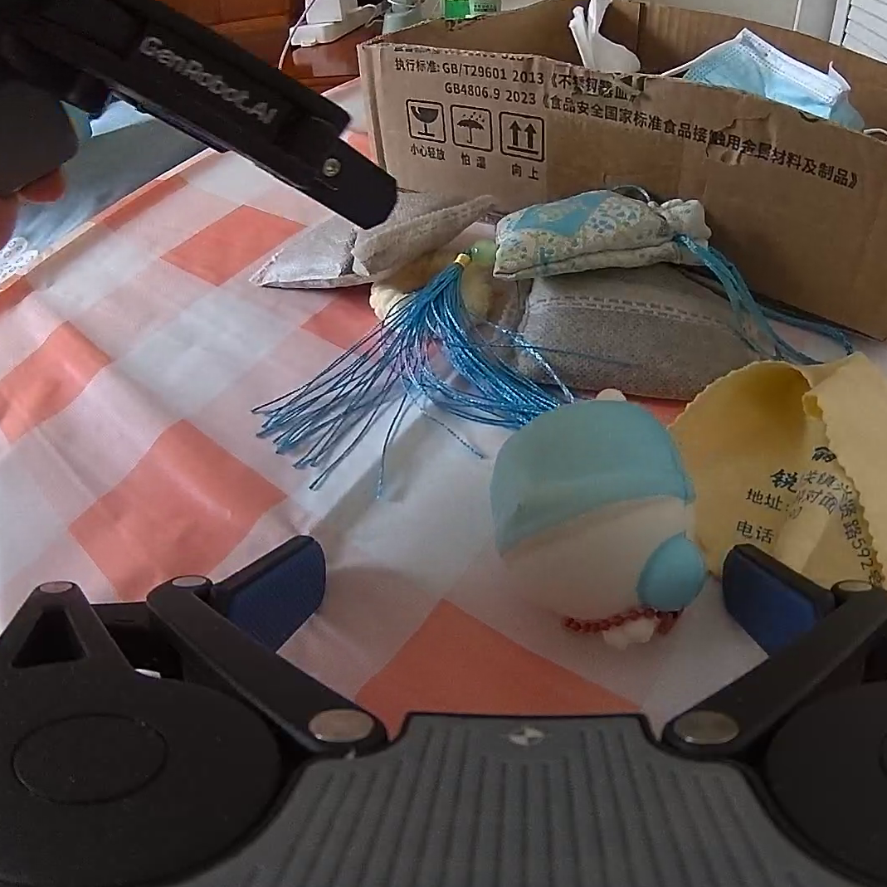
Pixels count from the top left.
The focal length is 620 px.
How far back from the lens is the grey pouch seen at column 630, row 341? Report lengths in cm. 19.7
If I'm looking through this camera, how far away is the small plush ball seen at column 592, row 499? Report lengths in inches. 4.5
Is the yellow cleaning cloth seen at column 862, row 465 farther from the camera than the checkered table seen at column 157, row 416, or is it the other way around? checkered table
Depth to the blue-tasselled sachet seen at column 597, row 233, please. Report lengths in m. 0.196
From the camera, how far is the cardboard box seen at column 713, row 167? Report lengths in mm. 203
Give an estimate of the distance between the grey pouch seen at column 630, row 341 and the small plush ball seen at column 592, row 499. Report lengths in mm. 93
